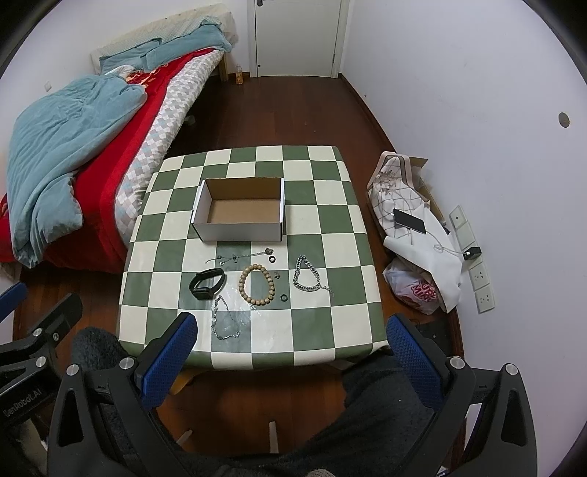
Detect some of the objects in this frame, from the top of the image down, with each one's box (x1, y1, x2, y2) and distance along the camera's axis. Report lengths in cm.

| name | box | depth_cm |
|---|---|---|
| white tote bag | [368, 152, 462, 312] | 90.5 |
| white cardboard box | [191, 177, 285, 242] | 51.9 |
| black smartphone | [393, 208, 426, 234] | 82.5 |
| black charger | [463, 246, 481, 261] | 64.3 |
| white plastic bag | [383, 258, 440, 315] | 79.0 |
| black fitness band | [189, 267, 226, 300] | 39.8 |

